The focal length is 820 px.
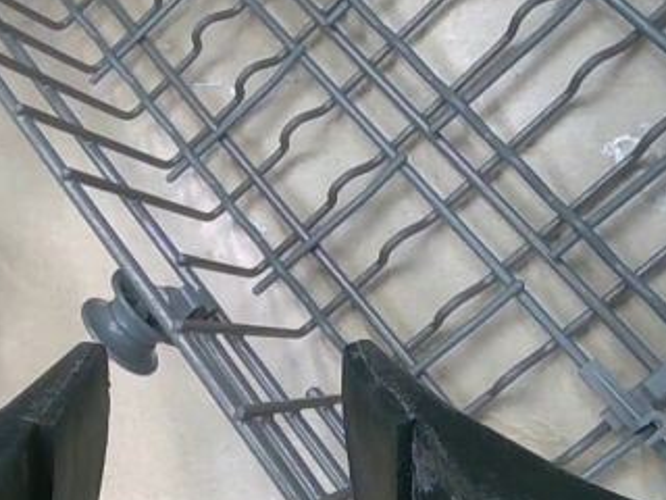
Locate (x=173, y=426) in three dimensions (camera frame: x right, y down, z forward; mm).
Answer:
(-64, 71, 322)

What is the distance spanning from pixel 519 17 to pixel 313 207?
97mm

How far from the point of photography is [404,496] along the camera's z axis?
0.10 meters

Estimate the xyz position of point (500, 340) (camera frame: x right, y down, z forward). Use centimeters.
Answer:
(5.5, 3.0, 28.0)

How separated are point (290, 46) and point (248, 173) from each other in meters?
0.05

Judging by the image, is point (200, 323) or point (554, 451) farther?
point (554, 451)

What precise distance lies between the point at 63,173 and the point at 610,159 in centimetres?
17.4

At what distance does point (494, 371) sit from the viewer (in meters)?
0.28

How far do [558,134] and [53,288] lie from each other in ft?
0.71

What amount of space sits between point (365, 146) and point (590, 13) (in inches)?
3.39

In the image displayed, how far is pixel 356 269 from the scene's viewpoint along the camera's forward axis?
0.988ft

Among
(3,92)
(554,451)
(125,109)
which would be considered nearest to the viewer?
(3,92)

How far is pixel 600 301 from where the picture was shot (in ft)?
0.89

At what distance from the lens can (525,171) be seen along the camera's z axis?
0.28 meters

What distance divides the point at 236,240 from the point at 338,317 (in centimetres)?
5.1

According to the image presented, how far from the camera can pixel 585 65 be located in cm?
28.1

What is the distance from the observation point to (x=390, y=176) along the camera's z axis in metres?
0.30

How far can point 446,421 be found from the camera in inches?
4.12

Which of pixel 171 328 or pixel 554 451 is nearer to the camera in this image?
pixel 171 328

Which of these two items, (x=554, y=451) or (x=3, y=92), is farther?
(x=554, y=451)

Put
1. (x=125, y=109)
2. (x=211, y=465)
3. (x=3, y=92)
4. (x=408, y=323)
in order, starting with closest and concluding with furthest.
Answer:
1. (x=3, y=92)
2. (x=408, y=323)
3. (x=211, y=465)
4. (x=125, y=109)

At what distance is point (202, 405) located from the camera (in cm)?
31.9

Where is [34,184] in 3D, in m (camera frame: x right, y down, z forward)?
(-0.136, -0.030, 0.359)
